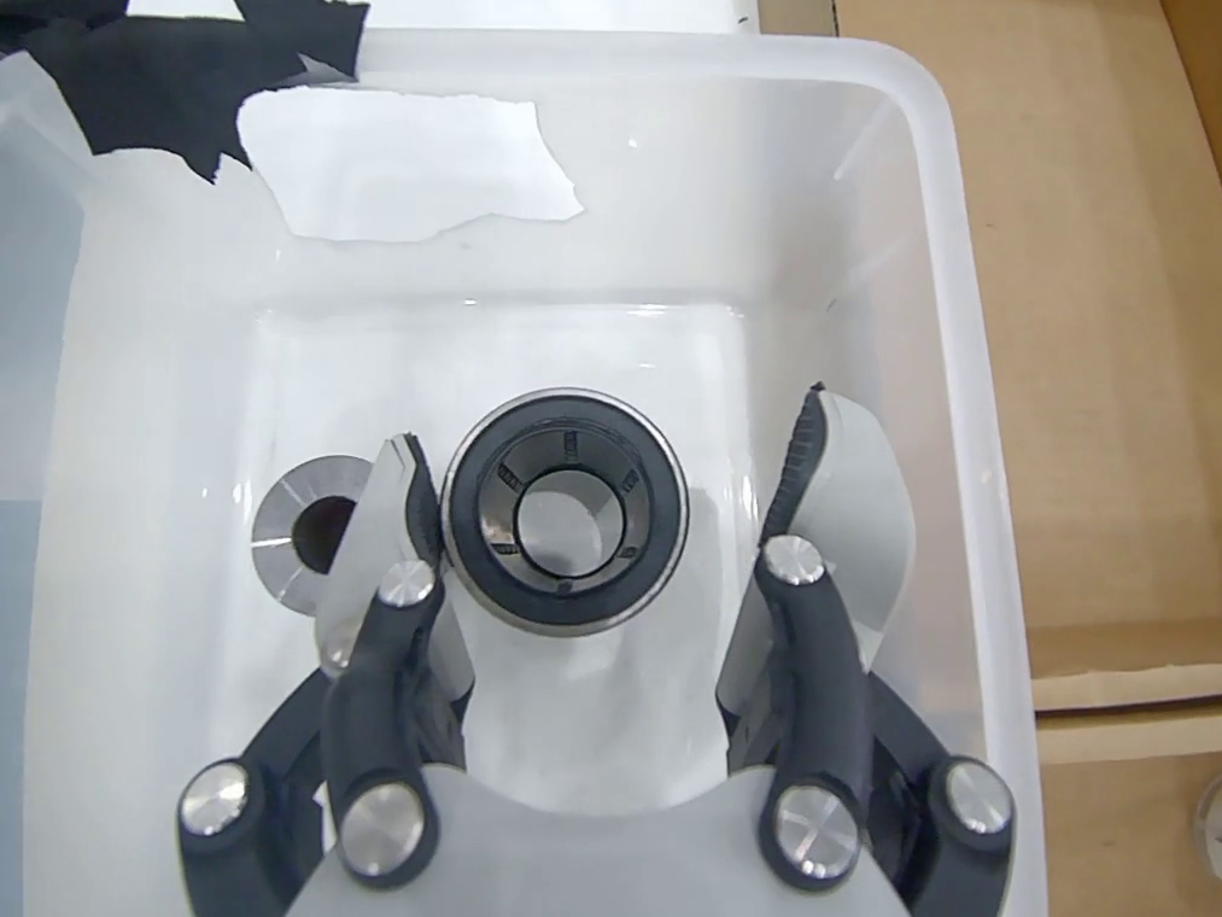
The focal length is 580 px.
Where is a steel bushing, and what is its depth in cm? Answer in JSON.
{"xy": [310, 539], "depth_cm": 13.7}
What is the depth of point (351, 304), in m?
0.197
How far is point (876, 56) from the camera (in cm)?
11.0
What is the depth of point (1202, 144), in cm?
23.0
